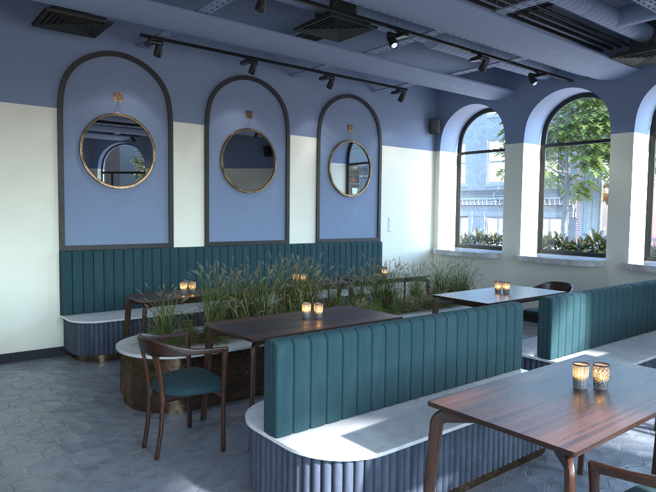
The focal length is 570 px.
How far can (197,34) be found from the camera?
5.75 meters

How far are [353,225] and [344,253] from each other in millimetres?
485

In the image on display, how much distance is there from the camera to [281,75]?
7.82 meters

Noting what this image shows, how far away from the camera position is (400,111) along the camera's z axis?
30.5 ft

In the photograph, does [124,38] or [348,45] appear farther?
[348,45]

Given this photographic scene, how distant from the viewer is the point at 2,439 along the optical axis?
13.0 ft

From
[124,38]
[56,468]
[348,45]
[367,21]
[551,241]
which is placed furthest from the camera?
[551,241]

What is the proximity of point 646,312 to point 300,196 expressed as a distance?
4555 mm

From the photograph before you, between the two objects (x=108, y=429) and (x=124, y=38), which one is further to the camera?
(x=124, y=38)

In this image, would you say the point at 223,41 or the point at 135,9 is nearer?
the point at 135,9

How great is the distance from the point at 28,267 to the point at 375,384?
4395 mm

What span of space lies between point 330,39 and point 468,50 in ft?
5.32

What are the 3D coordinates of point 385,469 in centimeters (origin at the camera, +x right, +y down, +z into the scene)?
(29, 111, 281)

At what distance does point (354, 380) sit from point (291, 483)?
0.65 m

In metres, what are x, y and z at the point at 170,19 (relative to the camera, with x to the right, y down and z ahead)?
(-1.48, -2.13, 5.35)

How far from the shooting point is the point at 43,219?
605 centimetres

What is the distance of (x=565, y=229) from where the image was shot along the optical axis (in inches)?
338

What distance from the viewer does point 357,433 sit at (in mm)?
2977

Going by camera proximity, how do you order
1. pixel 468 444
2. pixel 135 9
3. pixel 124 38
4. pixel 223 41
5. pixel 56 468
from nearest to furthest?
pixel 468 444
pixel 56 468
pixel 135 9
pixel 223 41
pixel 124 38

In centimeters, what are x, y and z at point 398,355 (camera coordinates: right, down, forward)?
(43, 66, 342)

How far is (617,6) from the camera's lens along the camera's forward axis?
20.5 ft

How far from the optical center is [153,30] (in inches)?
263

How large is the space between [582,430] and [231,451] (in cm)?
235
